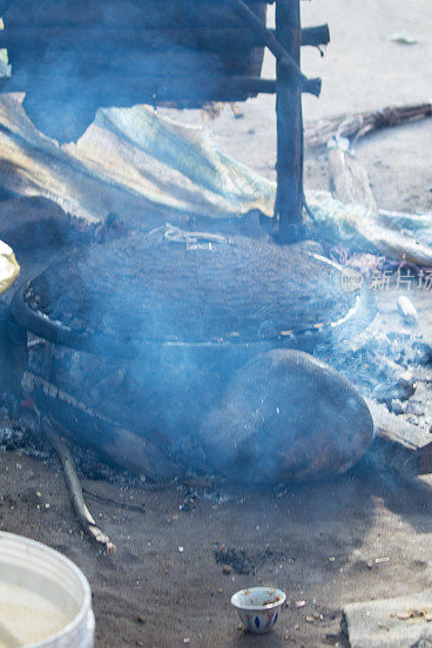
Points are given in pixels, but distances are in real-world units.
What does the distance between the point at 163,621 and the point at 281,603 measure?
1.35ft

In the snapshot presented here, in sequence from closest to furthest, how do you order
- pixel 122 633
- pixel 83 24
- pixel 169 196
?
pixel 122 633
pixel 83 24
pixel 169 196

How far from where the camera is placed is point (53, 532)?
3.51 m

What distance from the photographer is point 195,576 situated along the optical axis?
11.2 ft

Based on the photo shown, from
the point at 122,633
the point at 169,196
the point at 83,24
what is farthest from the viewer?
the point at 169,196

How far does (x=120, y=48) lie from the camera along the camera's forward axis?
206 inches

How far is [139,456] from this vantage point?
3910mm

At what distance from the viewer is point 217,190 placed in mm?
6636

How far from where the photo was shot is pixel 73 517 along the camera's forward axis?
11.9 ft

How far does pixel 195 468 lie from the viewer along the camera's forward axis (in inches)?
154

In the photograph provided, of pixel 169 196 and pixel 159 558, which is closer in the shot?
pixel 159 558

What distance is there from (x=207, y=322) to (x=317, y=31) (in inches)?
93.0

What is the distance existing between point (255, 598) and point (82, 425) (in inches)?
48.6

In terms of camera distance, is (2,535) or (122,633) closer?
(2,535)

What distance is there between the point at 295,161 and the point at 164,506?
240 cm

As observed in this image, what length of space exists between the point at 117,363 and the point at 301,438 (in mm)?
888

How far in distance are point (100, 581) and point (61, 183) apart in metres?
3.58

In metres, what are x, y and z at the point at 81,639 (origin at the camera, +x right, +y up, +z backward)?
(-0.28, -0.66, -1.96)

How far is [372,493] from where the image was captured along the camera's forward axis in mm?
3929

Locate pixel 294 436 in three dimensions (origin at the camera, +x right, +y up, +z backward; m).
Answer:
(0.32, -0.45, -3.73)

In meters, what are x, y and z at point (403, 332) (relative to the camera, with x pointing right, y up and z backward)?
(1.10, -0.05, -5.34)

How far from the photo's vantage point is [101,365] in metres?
4.08

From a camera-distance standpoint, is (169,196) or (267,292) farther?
(169,196)
